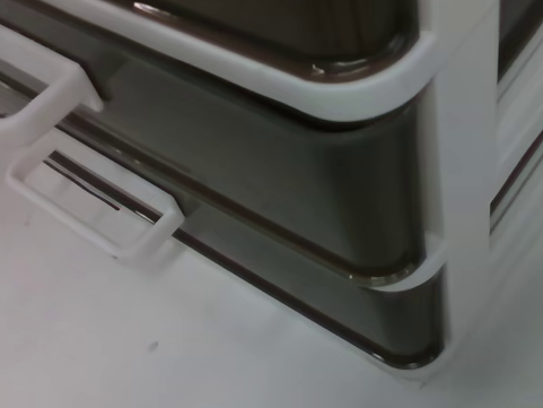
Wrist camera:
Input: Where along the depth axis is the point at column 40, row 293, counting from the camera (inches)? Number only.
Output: 14.9
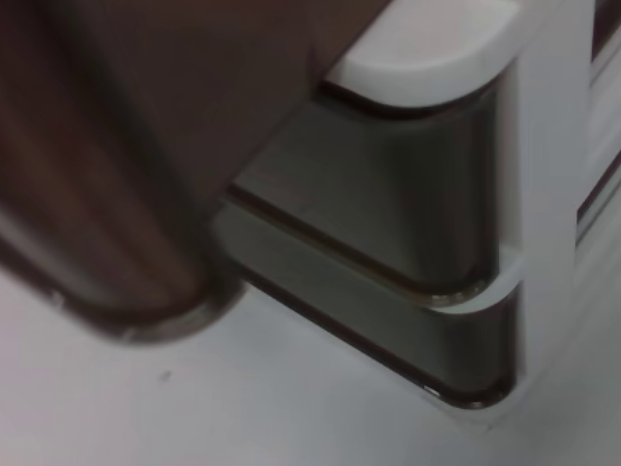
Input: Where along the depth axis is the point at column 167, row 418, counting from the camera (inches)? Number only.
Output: 13.8
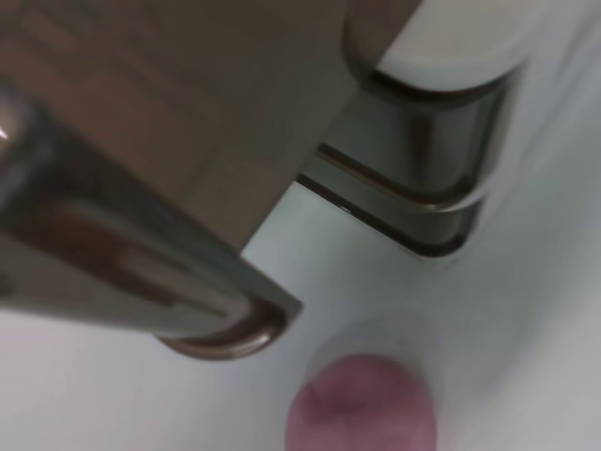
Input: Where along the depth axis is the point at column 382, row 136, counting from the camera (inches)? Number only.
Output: 6.7
